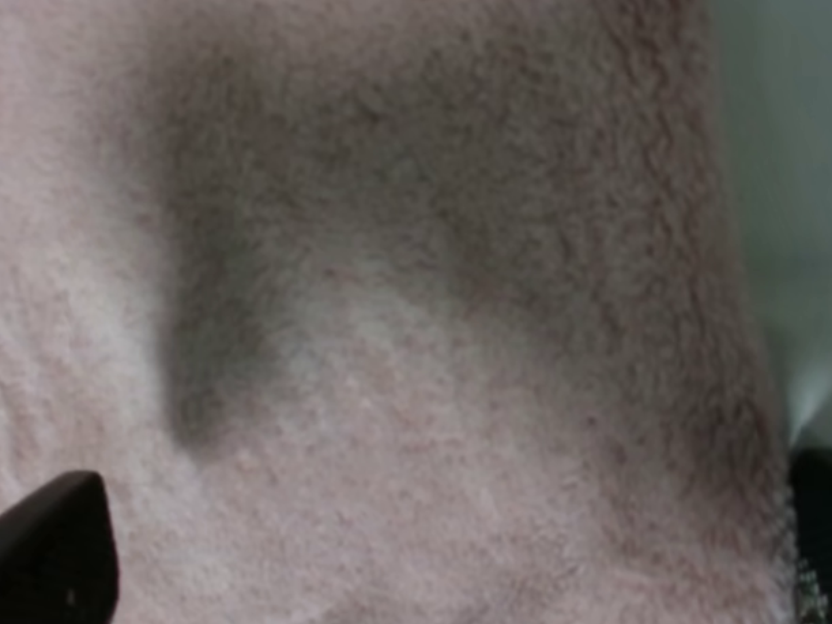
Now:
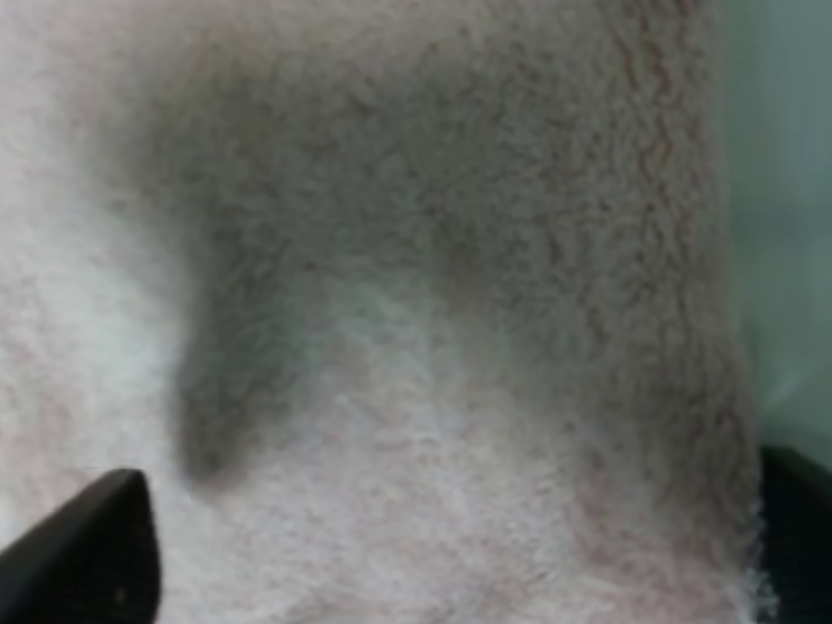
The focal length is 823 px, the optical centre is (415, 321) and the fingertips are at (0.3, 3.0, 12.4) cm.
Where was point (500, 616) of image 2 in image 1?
[533, 613]
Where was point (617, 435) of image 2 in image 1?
[638, 428]
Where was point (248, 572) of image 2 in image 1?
[284, 577]
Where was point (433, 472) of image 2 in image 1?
[459, 471]
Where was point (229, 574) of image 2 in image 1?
[264, 578]
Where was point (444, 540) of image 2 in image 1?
[474, 539]
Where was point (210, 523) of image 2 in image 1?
[246, 529]
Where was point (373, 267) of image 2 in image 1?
[391, 272]
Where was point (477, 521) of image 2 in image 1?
[506, 519]
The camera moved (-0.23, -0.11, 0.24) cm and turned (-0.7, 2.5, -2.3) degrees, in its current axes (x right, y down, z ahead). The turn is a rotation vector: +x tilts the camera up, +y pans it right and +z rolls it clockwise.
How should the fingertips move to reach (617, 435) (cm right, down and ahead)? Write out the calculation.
In image 1: (638, 428)
Lens distortion: small
Corrected for the turn = (638, 428) rotated by (0.7, -2.5, 2.3) degrees = (595, 425)
Parallax in x = 595 - 617 = -22 px
Pixels from centre = 595 - 415 = 180 px
Depth = (focal length * move right - pixels from centre * move ahead) / parallax = (823 * (-0.23) - 180 * 0.24) / (-22) = (-189.29 - 43.2) / (-22) = -232.49 / (-22) = 10.6 cm
Right of the camera = (x - centre x) * depth / focal length = (617 - 415) * 10.6 / 823 = 2.6 cm
Down from the camera = (y - centre y) * depth / focal length = (435 - 321) * 10.6 / 823 = 1.5 cm
From the fingertips = (right, down, depth) - fingertips = (2.6, 1.5, 10.6) - (0.3, 3.0, 12.4) = (2.3, -1.5, -1.8) cm
Would the fingertips close on that exact spot? no
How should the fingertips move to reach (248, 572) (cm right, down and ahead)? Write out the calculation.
In image 1: (284, 577)
Lens distortion: small, but the parallax is too slight for a reliable depth
Depth by eye: about 13.4 cm
Right of the camera = (x - centre x) * depth / focal length = (248 - 415) * 13.4 / 823 = -2.7 cm
Down from the camera = (y - centre y) * depth / focal length = (572 - 321) * 13.4 / 823 = 4.1 cm
From the fingertips = (right, down, depth) - fingertips = (-2.7, 4.1, 13.4) - (0.3, 3.0, 12.4) = (-3.0, 1.1, 1.0) cm
Would the fingertips close on that exact spot? maybe
